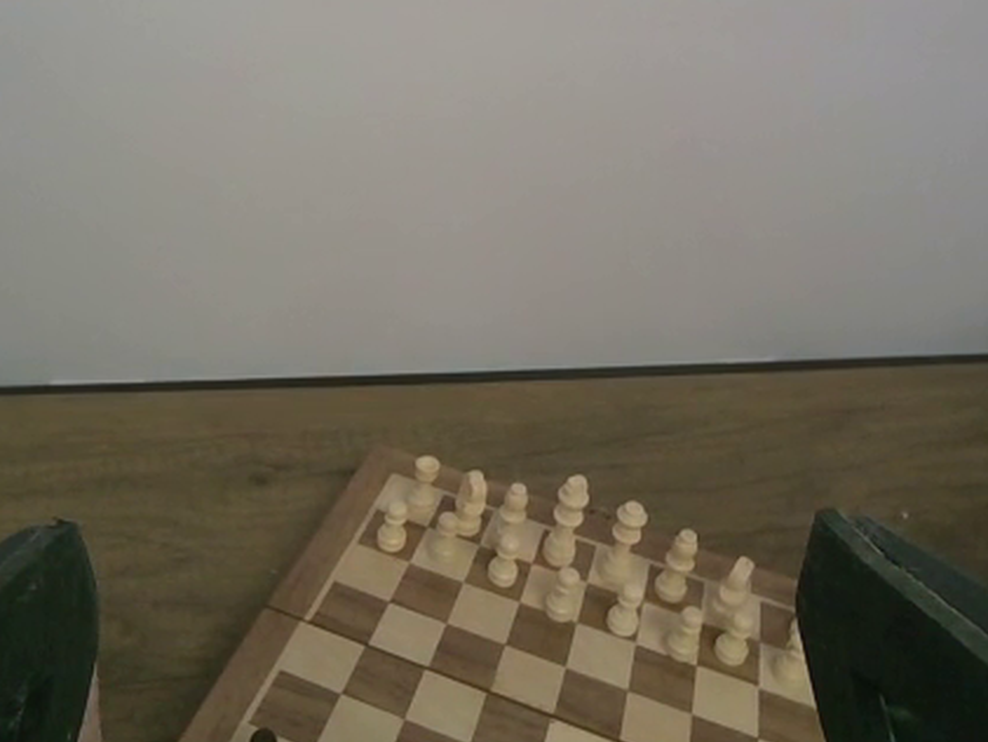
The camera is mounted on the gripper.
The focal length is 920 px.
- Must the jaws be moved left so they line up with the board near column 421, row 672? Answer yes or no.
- Yes.
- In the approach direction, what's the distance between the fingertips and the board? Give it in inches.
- ~9.2 in.
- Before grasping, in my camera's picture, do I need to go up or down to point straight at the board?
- Down.
